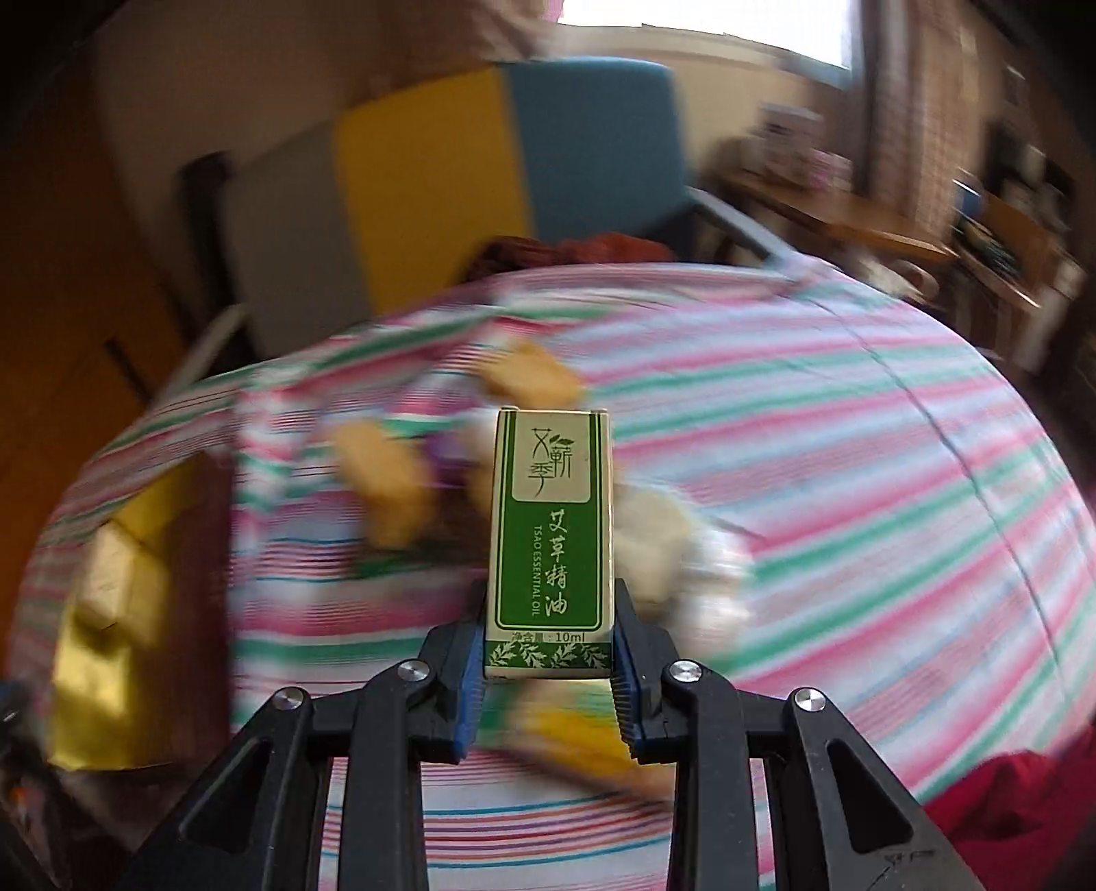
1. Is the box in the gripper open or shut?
The box in the gripper is shut.
2. how big is the green essential-oil box @ (552, 549) lengthwise
Measure in centimetres. Round it. Tell me briefly.
7 cm.
3. Teleop here, how wide is the green essential-oil box @ (552, 549) so I can set the jaws (centimetres)? Round it. Answer in a sentence.
I'd put it at 3 cm.
4. The striped cloth @ (857, 494) and the green essential-oil box @ (552, 549): which of them is farther from the lens? Answer in a sentence.
The striped cloth is the farther one.
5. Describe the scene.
A black two-jawed gripper holds a small printed carton above a surface covered with striped fabric. Several blurry objects lie on the fabric, with a gold-lined container to the left. Behind it are a panelled backrest in grey, yellow and blue, a bright window and some wooden furniture.
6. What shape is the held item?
A rectangular box
